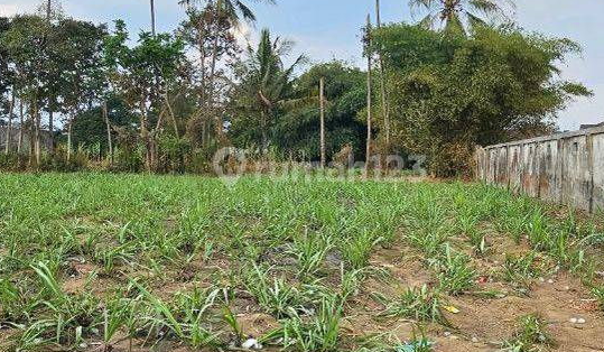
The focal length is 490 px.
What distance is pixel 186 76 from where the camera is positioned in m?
20.6

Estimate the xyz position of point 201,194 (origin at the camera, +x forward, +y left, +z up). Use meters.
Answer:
(6.04, 1.23, -0.22)

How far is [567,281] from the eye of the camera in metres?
3.03

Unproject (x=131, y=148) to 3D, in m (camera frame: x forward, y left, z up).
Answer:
(15.98, 5.48, 0.89)

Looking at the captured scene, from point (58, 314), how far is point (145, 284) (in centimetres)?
50

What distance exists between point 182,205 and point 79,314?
9.60 ft

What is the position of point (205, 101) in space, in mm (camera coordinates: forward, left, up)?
(21867, 4265, 3316)

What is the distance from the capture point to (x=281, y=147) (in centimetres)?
2668

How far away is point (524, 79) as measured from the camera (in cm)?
1484

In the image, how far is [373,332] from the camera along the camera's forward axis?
2.20m

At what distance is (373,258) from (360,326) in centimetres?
111

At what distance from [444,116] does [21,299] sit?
1378cm

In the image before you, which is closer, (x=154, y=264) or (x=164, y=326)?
(x=164, y=326)

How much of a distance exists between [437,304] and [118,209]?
131 inches

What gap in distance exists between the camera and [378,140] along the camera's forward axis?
18.9 m

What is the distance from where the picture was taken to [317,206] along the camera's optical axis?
473cm

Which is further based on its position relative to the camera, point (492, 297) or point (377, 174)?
point (377, 174)

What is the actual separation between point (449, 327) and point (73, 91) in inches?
869

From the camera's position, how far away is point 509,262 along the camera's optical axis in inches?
128

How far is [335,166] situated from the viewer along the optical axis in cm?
1726

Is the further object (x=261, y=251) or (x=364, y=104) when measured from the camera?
(x=364, y=104)

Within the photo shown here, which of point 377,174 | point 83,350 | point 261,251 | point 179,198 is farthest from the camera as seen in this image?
point 377,174

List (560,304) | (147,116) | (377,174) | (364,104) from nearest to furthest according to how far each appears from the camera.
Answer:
1. (560,304)
2. (377,174)
3. (147,116)
4. (364,104)
